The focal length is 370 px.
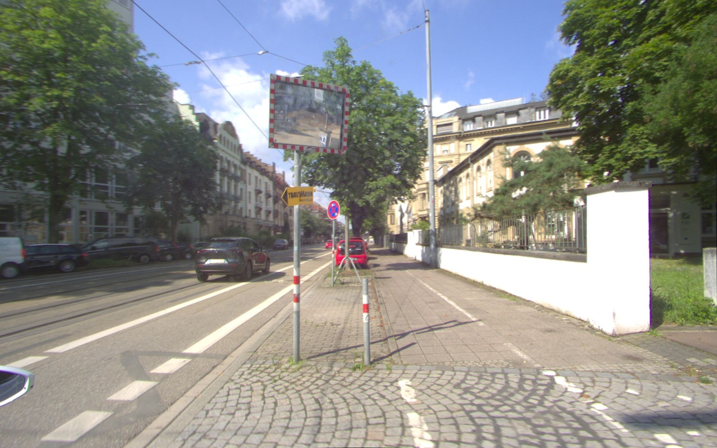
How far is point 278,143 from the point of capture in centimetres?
388

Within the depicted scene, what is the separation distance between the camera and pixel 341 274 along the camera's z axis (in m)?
14.2

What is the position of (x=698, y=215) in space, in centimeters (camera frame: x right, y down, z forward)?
(1746, -78, 1885)

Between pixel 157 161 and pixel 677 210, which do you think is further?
pixel 157 161

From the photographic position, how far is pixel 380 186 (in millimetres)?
26173

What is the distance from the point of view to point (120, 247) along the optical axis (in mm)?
23945

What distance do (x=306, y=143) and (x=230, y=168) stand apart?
2452 inches

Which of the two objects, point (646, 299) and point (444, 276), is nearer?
point (646, 299)

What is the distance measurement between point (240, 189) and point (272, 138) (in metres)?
65.5

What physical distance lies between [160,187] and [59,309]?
83.0 ft

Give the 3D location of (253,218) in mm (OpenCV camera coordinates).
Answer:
(-21588, -2452, 74858)

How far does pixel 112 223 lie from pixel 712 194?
41.1 metres

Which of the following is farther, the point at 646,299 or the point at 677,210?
the point at 677,210

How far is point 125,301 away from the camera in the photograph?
8323mm

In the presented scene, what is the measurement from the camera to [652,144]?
45.7ft

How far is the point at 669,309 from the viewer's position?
5431 millimetres

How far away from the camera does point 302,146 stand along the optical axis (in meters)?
4.04

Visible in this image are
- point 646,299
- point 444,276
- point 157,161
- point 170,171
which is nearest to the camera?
point 646,299

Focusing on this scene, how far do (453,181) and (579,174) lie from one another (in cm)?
1877

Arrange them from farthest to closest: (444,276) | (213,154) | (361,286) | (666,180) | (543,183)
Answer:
(213,154), (666,180), (543,183), (444,276), (361,286)

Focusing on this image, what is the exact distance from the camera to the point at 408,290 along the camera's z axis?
31.3 ft

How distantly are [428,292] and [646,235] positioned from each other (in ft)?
16.0

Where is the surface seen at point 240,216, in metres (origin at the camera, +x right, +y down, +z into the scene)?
(-19.70, -2.25, 60.94)
